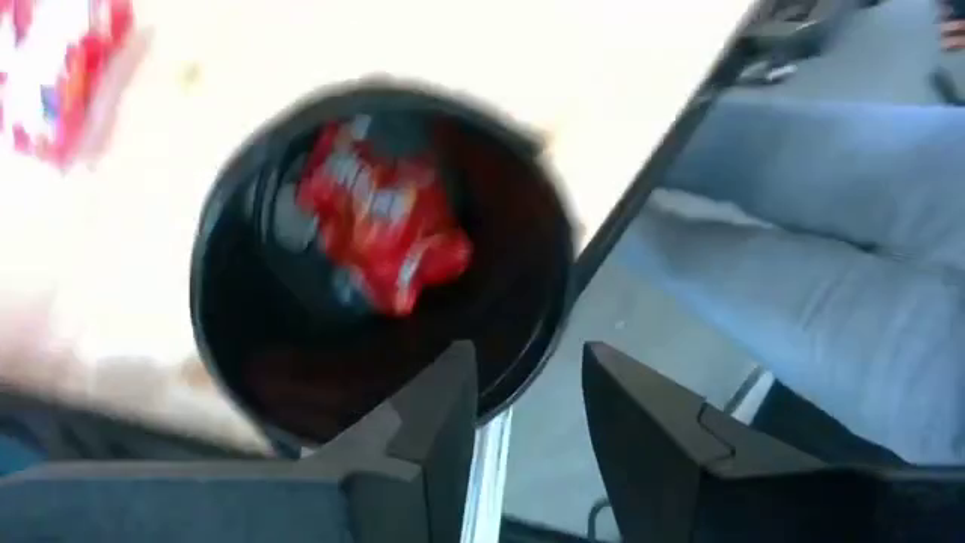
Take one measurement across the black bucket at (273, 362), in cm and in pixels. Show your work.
Physical size ≈ 13.9 cm
Edge pixels: (192, 283), (571, 236)
Size in the image = √((571 − 192)² + (283 − 236)²) = 382 px
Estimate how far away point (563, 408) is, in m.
1.61
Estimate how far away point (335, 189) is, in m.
0.25
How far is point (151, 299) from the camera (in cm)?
25.6
